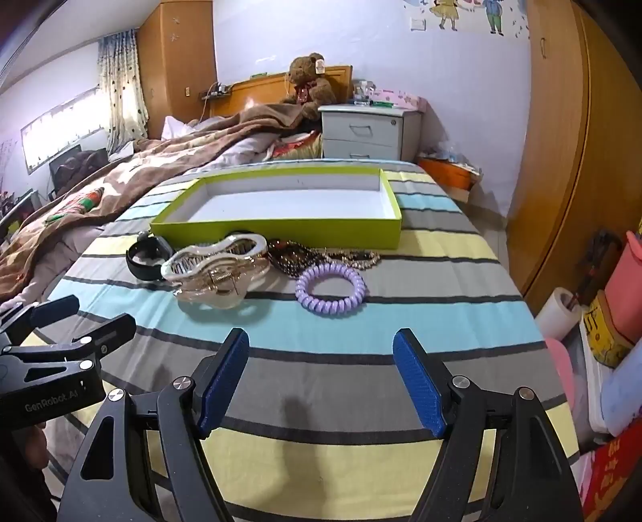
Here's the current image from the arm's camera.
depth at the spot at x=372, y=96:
1.071 metres
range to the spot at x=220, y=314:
0.180 metres
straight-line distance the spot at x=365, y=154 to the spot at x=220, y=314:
1.051 metres
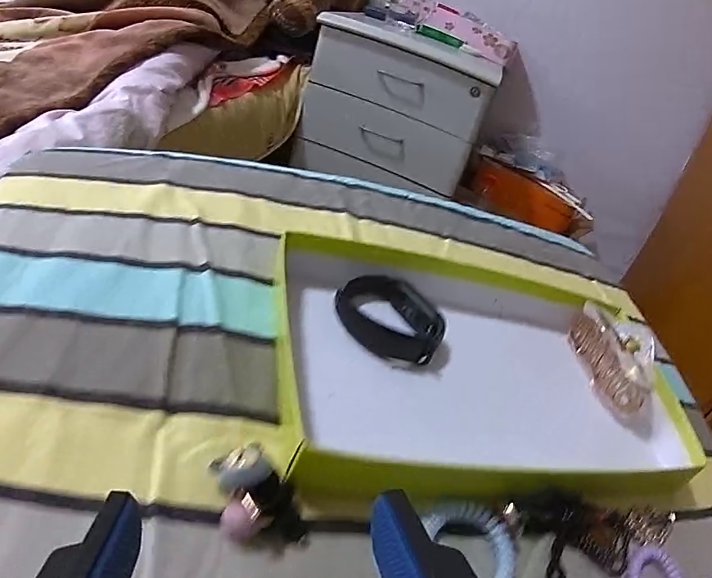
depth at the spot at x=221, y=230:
0.326 metres
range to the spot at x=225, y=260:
0.302 metres
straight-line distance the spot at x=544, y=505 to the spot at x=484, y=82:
0.938 metres
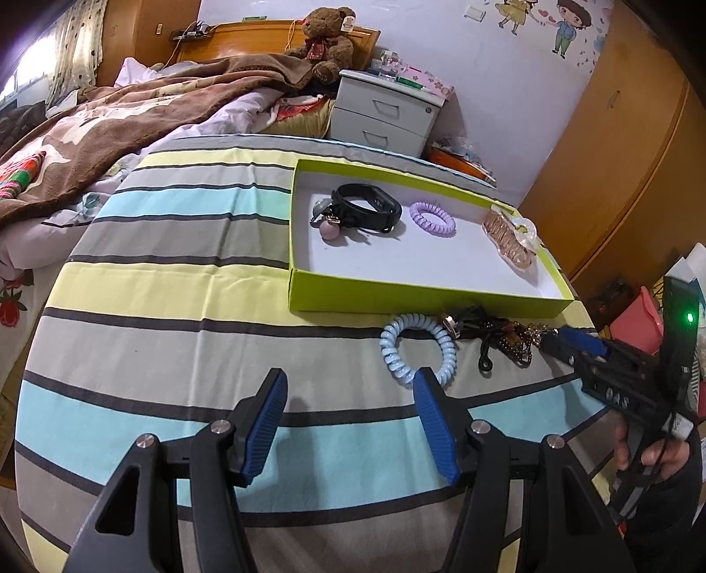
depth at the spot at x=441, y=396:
0.095 metres
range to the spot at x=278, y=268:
0.180 metres
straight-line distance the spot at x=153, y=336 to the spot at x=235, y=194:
0.153 metres
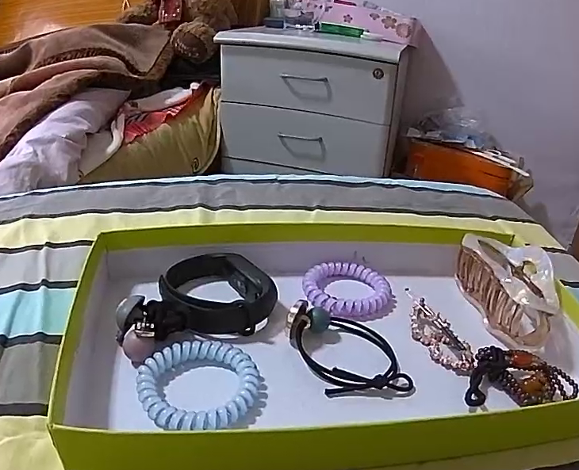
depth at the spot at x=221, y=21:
1.189 metres
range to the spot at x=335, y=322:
0.255 metres
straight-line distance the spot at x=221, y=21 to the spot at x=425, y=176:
0.654 metres
